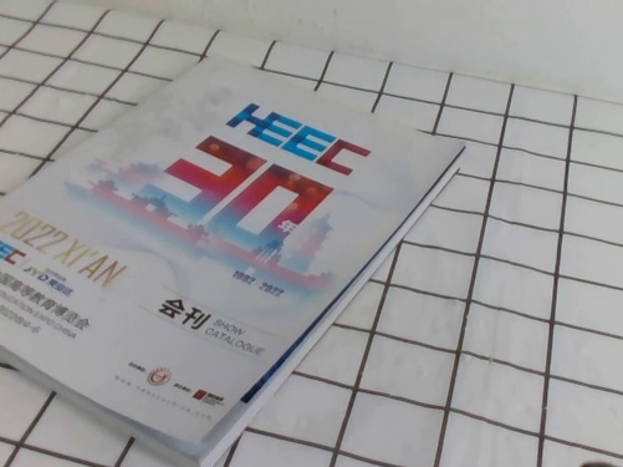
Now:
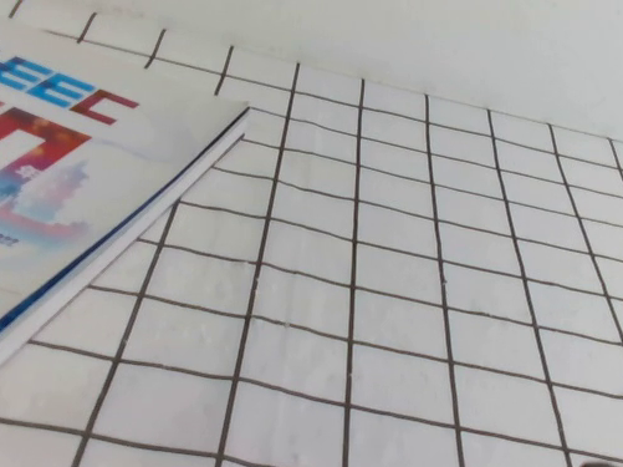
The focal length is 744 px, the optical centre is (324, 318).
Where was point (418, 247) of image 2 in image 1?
[618, 279]
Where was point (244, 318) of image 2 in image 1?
[455, 353]
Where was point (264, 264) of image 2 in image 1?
[473, 301]
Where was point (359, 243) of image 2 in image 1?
[561, 277]
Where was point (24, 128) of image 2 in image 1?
[282, 184]
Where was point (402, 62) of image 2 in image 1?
[616, 79]
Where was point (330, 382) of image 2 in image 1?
[527, 414]
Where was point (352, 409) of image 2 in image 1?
[546, 439]
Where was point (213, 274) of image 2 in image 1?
[430, 312]
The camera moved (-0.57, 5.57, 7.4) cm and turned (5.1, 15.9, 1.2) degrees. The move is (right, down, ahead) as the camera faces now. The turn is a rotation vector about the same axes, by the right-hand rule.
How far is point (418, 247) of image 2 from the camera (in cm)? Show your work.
Match in image 1: (618, 279)
Lens distortion: small
Corrected for the turn = (618, 279) rotated by (-5.1, -15.9, -1.2) degrees = (397, 342)
Disparity in y = 342 - 247 = 95 px
Pixels from centre = 342 - 318 = 24 px
Depth = (focal length · move down - pixels from centre · move ahead) / disparity = (744 · 5.57 - 24 · 7.4) / 95 = (4144.08 - 177.6) / 95 = 3966.48 / 95 = 41.8 cm
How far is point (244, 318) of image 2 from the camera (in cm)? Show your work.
Match in image 1: (455, 353)
Lens distortion: small
Corrected for the turn = (455, 353) rotated by (-5.1, -15.9, -1.2) degrees = (248, 419)
Disparity in y = 419 - 318 = 101 px
Pixels from centre = 419 - 318 = 101 px
Depth = (focal length · move down - pixels from centre · move ahead) / disparity = (744 · 5.57 - 101 · 7.4) / 101 = (4144.08 - 747.4) / 101 = 3396.68 / 101 = 33.6 cm
